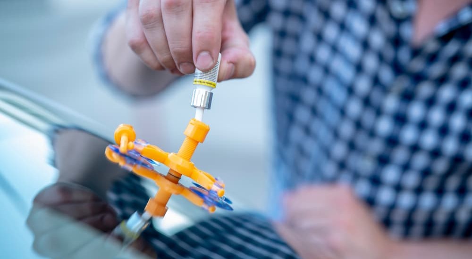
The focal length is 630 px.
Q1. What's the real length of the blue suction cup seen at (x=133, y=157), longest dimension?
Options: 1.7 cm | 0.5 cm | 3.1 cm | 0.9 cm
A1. 3.1 cm

